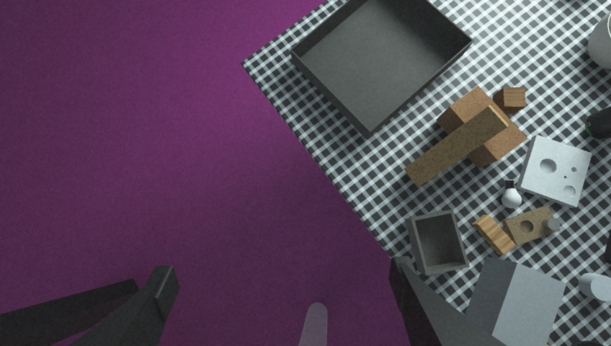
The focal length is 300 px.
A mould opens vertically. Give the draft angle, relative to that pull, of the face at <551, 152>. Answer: 90°
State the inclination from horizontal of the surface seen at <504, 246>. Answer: 0°
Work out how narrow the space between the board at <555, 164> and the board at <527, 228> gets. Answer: 1.4 centimeters
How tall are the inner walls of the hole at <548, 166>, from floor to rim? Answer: 1.0 centimeters
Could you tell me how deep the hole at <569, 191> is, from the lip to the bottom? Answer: 0.4 centimeters
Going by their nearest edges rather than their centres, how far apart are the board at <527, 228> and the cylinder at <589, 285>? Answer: 8.4 centimeters
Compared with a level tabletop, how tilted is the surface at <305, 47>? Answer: 90°
